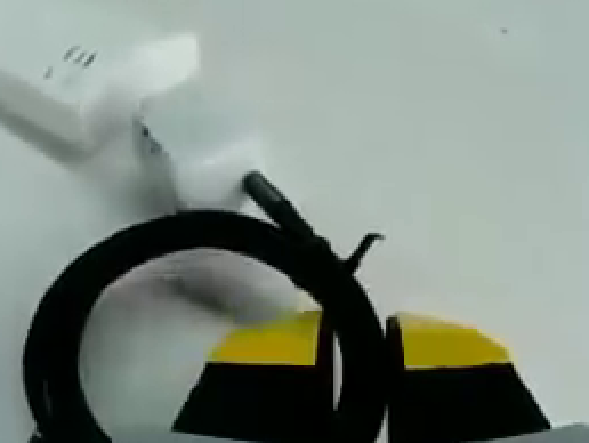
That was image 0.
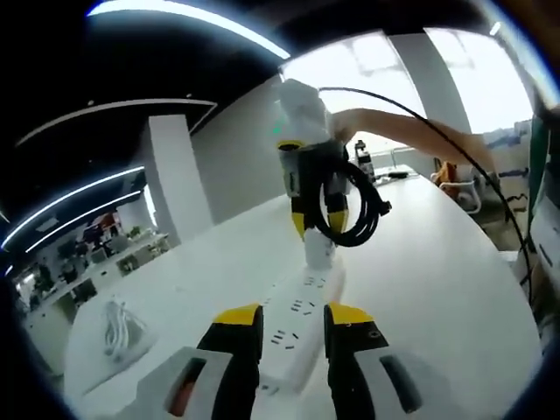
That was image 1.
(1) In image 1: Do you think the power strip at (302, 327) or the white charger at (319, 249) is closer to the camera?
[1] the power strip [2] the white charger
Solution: 1
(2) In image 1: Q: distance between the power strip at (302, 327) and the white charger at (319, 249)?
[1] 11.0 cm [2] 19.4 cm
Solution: 1
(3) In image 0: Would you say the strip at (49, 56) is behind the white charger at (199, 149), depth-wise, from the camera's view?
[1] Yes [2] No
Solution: 1
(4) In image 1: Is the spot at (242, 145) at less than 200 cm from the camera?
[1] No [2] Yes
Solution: 1
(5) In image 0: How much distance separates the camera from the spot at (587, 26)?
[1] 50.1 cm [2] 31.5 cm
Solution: 1
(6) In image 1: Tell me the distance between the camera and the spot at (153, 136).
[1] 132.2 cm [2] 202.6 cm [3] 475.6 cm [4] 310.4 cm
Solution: 2
